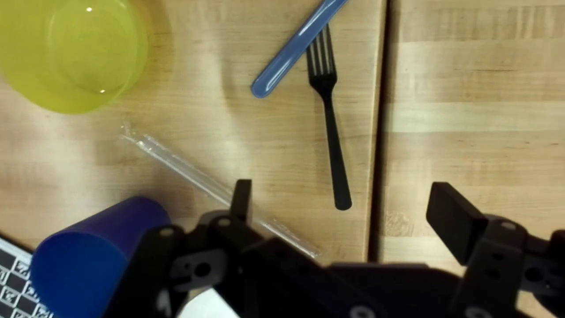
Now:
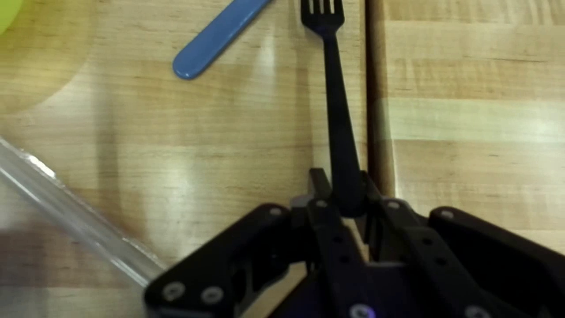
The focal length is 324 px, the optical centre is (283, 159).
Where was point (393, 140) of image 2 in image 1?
[393, 132]
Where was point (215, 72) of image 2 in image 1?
[277, 91]
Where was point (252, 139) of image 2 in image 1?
[303, 135]
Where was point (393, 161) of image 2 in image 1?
[392, 146]
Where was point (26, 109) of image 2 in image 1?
[166, 121]
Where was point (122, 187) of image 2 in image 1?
[229, 166]
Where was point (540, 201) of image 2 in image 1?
[486, 169]
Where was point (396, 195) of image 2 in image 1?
[392, 167]
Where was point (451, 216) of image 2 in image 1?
on the gripper
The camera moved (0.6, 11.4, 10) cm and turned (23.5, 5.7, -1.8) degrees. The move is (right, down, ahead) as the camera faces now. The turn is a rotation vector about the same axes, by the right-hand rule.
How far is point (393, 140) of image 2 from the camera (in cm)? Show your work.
Match in image 1: (393, 132)
Lens distortion: small
Without the rotation = (393, 132) rotated by (-23.5, -5.7, 1.8) degrees = (361, 271)
Parallax in y = 271 - 140 = 131 px
Pixels from centre = 271 - 159 = 112 px
Depth = (focal length × move down - pixels from centre × move ahead) / parallax = (324 × 11.4 - 112 × 10) / 131 = (3693.6 - 1120) / 131 = 2573.6 / 131 = 19.6 cm
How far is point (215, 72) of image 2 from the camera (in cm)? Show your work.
Match in image 1: (277, 91)
Lens distortion: small
Without the rotation = (277, 91) rotated by (-23.5, -5.7, 1.8) degrees = (244, 225)
Parallax in y = 225 - 72 = 153 px
Pixels from centre = 225 - 159 = 66 px
Depth = (focal length × move down - pixels from centre × move ahead) / parallax = (324 × 11.4 - 66 × 10) / 153 = (3693.6 - 660) / 153 = 3033.6 / 153 = 19.8 cm
